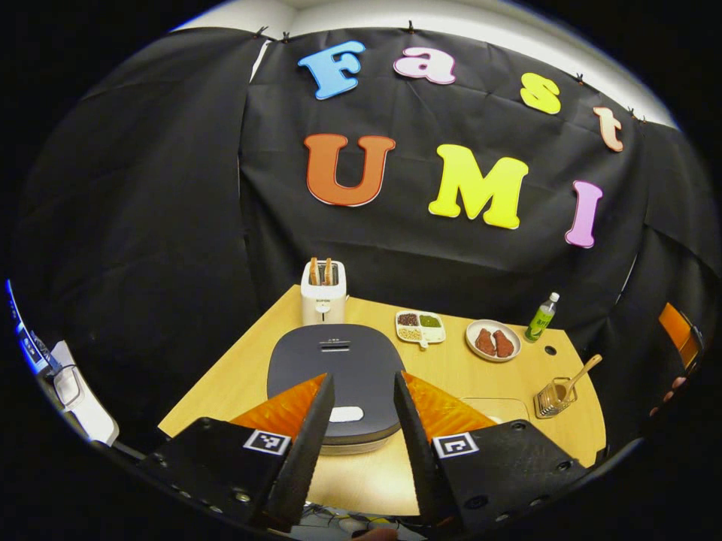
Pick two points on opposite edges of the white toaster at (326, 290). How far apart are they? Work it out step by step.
Actual span ≈ 11.2 cm
Endpoints: (301, 292), (347, 290)
Span in the image = √((347 − 301)² + (292 − 290)²) = 46 px
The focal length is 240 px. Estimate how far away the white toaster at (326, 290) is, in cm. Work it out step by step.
Depth = focal length × actual span / span in the image = 240 × 11.2 / 46 = 58.4 cm
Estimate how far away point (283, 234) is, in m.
0.854
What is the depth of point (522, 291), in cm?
78.8
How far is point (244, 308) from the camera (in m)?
0.933
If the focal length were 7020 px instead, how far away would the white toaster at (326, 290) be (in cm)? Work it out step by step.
Depth = focal length × actual span / span in the image = 7020 × 11.2 / 46 = 1709.2 cm
